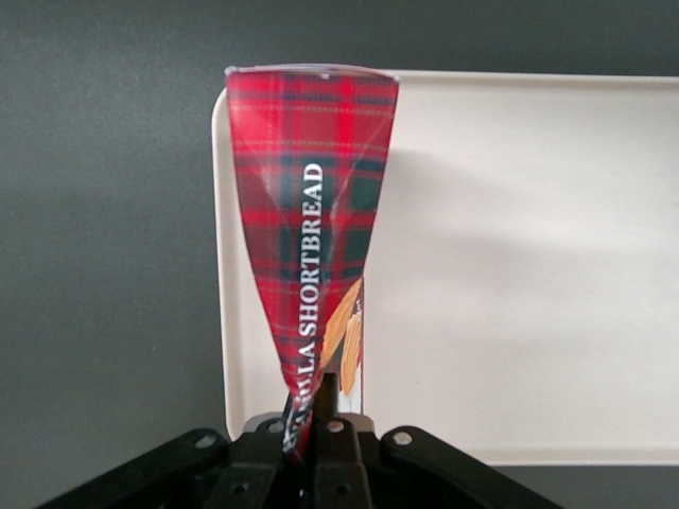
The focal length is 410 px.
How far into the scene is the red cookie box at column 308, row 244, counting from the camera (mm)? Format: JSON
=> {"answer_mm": 92}
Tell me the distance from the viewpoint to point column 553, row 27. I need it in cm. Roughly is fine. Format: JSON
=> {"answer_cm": 25}
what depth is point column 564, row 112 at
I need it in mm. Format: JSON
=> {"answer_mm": 256}
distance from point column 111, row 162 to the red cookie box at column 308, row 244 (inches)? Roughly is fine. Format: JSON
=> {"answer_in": 9}
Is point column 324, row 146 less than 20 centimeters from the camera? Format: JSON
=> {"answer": true}
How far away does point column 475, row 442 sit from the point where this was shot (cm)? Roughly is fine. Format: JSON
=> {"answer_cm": 30}
